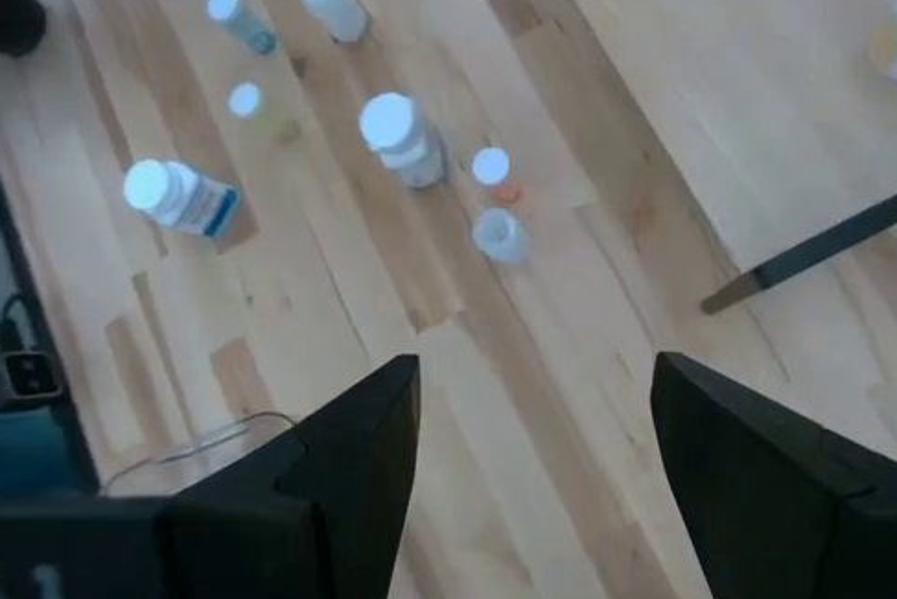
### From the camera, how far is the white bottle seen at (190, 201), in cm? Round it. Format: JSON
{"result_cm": 47}

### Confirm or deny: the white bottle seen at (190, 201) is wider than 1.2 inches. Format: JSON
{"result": true}

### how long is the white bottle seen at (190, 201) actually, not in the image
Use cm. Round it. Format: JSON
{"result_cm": 8}

